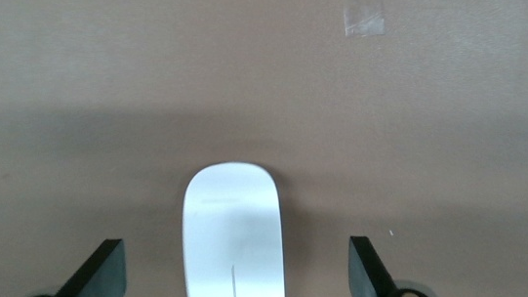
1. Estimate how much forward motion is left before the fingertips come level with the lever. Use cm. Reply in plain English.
I can't tell, because I don't see any lever.
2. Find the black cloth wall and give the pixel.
I can't find the black cloth wall in this picture.
3. What forward advance puts the fingertips level with the mouse (cm)? Reply in plain English.
To be level with the mouse, the gripper must still advance 5.4 cm.
